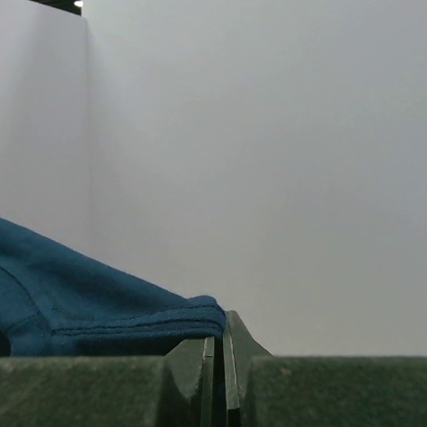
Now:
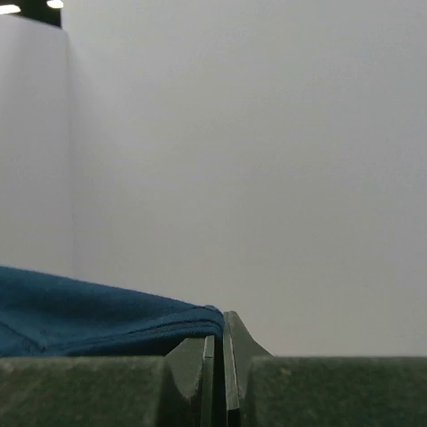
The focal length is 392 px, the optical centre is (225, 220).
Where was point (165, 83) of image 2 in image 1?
[187, 68]
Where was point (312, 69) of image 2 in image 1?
[347, 51]
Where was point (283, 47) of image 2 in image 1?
[316, 27]
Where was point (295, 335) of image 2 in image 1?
[319, 341]
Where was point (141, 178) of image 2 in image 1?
[160, 169]
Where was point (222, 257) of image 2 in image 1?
[243, 255]
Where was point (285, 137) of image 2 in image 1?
[315, 126]
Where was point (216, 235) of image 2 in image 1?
[237, 232]
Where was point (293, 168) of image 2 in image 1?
[323, 160]
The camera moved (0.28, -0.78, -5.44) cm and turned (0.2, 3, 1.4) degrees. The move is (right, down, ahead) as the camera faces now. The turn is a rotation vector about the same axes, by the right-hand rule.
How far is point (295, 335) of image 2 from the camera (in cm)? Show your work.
In image 1: (319, 341)
Lens distortion: small
Without the rotation = (319, 341) rotated by (-0.2, -3, -1.4) degrees = (301, 339)
Parallax in x = 301 - 295 = 6 px, too small to triangulate
Depth ≈ 84.4 cm
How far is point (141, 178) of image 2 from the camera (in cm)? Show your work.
In image 1: (160, 169)
Lens distortion: small
Without the rotation = (160, 169) rotated by (-0.2, -3, -1.4) degrees = (138, 172)
Parallax in y = 172 - 178 = -6 px, too small to triangulate
Depth ≈ 93.8 cm
